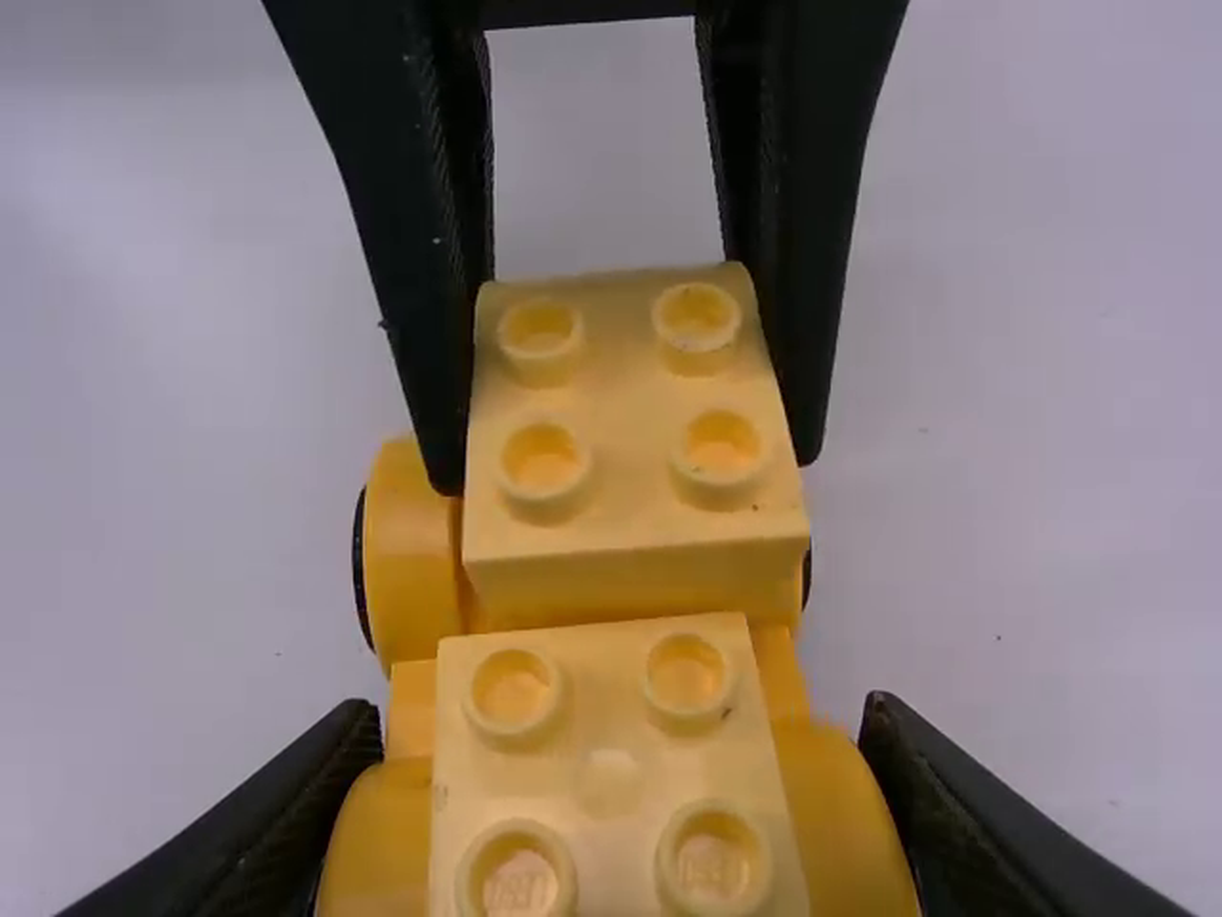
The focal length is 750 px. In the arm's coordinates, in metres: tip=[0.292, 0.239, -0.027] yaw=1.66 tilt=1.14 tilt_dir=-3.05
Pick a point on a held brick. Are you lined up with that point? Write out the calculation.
Held brick: at (634, 440)
Where the gripper would land, going straight down: (618, 741)
Gap right in the image ≈ 0.003 m
Gap up in the image ≈ 0.020 m
Image right, in the arm's axes = (cos(yaw), sin(yaw)) = (cos(1.66), sin(1.66)) = (-0.089, 0.996)
Image up, in the arm's axes = (-sin(yaw), cos(yaw)) = (-0.996, -0.089)
Move = gap right × image right + gap up × image up = 0.003 × (-0.089, 0.996) + 0.020 × (-0.996, -0.089) = (-0.020, 0.001) m
Target = tip + move = (0.292, 0.239) + (-0.020, 0.001) = (0.272, 0.240) m
Distance to move = √((-0.020)² + 0.001²) = 0.02002 m
Lined up (within 0.02 m)? 0.02002 ≥ 0.02, so no
